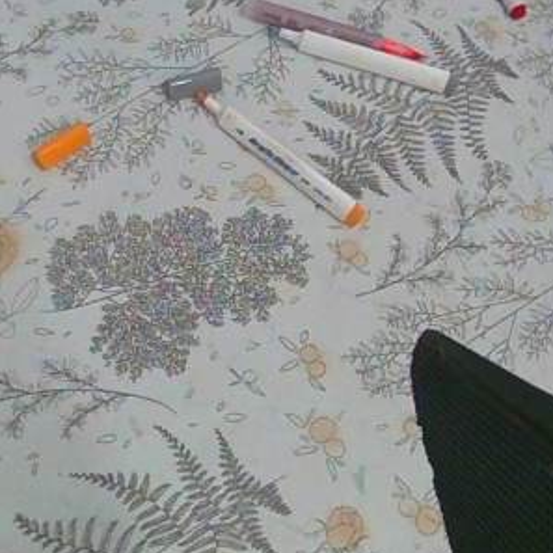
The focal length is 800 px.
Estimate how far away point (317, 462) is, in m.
0.366
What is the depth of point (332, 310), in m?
0.398
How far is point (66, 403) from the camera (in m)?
0.368
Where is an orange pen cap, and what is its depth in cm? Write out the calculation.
Pixel: (73, 140)
Opposite edges: (35, 163), (87, 130)
Size in the image = √((87 - 35)² + (163 - 130)²) = 62 px
True size ≈ 3.2 cm
Depth = focal length · true size / size in the image = 800 · 3.2 / 62 = 41.3 cm
